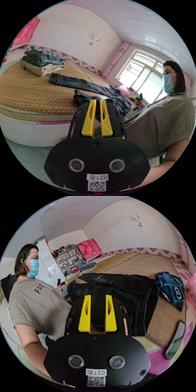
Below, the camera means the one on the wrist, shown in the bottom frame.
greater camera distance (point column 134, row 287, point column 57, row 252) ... point column 57, row 252
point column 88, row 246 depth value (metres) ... 3.77
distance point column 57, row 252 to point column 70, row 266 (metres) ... 1.72
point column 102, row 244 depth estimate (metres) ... 3.66
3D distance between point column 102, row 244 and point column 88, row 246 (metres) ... 1.18
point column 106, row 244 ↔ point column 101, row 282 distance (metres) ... 4.46
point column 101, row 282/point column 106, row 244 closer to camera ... point column 101, row 282
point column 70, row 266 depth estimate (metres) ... 4.46
